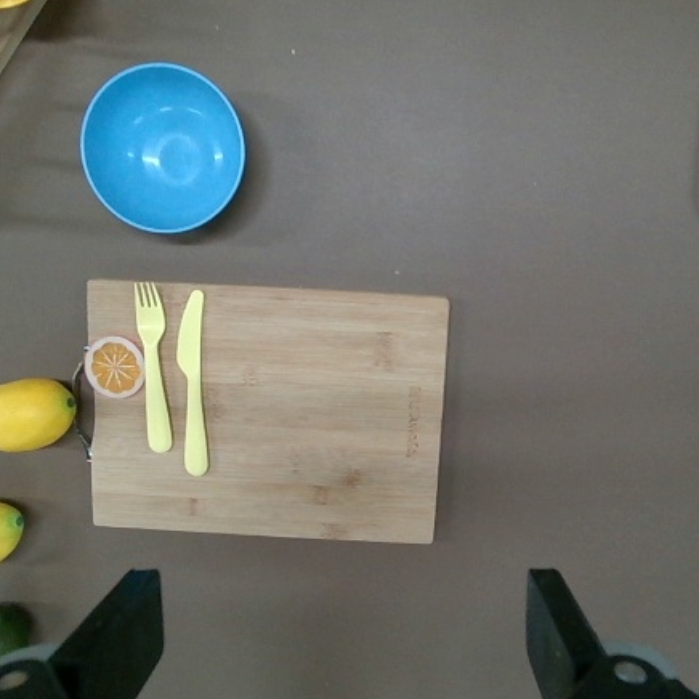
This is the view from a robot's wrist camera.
Operator: How wide does the hand have to open to take the orange @ (114,364)?
Robot: Approx. 5.3 centimeters
